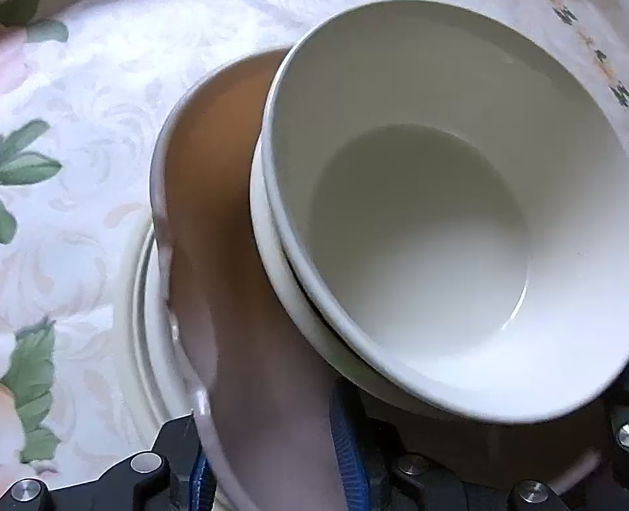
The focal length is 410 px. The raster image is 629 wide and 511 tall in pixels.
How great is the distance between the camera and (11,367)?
14.8 cm

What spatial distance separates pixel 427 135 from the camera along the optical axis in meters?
0.136

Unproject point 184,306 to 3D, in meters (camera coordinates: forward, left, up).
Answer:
(0.092, 0.030, -0.012)

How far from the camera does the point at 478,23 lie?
108 millimetres

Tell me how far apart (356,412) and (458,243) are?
0.067m

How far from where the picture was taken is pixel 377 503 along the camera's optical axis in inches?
2.69

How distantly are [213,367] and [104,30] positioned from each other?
0.240m

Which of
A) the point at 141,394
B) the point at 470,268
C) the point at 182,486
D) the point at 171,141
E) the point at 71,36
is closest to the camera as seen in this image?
the point at 182,486

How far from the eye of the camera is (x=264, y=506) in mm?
77

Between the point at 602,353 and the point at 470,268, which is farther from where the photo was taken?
the point at 470,268

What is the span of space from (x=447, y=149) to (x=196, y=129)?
0.279 ft

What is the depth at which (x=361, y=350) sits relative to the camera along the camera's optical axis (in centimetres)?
7.2

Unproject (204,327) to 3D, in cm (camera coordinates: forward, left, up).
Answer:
(9.4, 2.6, -1.7)

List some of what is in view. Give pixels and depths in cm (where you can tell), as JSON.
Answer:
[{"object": "pink wavy-edged plate", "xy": [253, 408]}, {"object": "tabletop", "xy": [81, 143], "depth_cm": 18.6}, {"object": "white plate", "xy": [155, 342], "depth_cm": 15.1}]

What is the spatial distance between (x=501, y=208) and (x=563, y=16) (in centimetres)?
33.8

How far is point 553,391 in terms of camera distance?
0.081 m

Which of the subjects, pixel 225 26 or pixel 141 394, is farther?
pixel 225 26

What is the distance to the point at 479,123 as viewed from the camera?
130 mm
